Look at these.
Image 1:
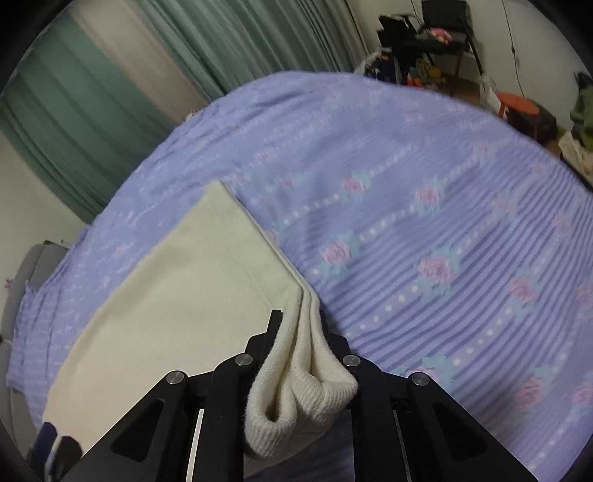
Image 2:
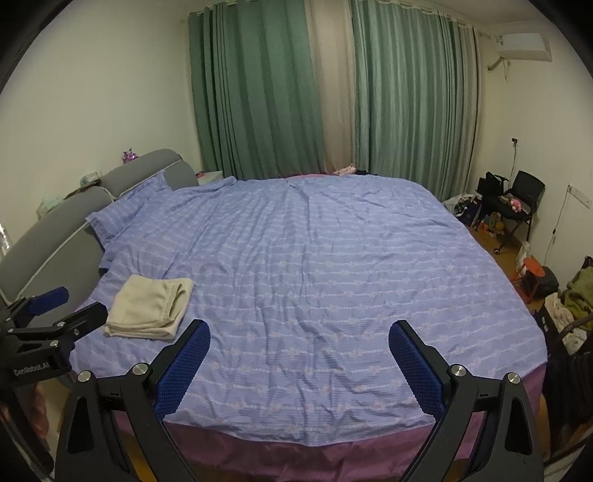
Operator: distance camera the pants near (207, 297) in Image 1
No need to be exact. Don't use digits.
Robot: One hundred seventy millimetres.
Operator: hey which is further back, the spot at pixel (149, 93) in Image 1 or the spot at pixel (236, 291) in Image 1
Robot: The spot at pixel (149, 93) in Image 1.
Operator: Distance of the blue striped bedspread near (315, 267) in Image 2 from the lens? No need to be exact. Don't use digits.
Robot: Seven hundred eighty-two millimetres.
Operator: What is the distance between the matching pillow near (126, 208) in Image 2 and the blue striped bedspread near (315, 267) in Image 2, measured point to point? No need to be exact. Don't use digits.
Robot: One thousand fifty-nine millimetres.
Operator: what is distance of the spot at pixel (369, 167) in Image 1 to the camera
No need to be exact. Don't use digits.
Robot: One hundred ninety-three millimetres.
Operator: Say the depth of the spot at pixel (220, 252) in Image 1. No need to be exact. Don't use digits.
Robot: One hundred eighty-seven millimetres.
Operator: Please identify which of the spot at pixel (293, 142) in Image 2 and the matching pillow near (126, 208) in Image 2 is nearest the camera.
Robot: The matching pillow near (126, 208) in Image 2.
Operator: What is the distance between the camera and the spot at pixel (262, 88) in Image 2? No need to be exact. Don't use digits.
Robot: One thousand eight hundred eighty-three millimetres.
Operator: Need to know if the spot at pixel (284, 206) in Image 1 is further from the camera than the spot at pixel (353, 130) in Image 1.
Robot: No.
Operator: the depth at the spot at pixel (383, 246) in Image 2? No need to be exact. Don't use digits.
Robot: Eight hundred seventy-one millimetres.
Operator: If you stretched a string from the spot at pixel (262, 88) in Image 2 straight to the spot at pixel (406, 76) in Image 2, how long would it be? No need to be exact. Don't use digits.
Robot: One thousand five hundred twenty-six millimetres.
